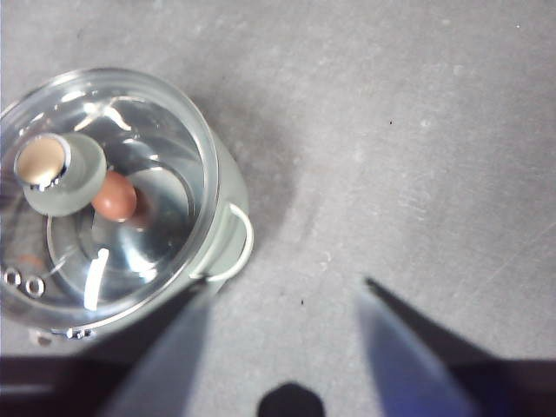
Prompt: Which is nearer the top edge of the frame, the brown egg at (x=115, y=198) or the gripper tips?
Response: the brown egg at (x=115, y=198)

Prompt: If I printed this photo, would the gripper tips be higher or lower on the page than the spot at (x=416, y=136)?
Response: lower

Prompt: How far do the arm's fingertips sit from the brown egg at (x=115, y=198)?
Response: 0.303 metres

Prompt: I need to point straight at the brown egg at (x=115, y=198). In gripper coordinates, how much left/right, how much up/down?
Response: left by 0.166 metres, down by 0.059 metres

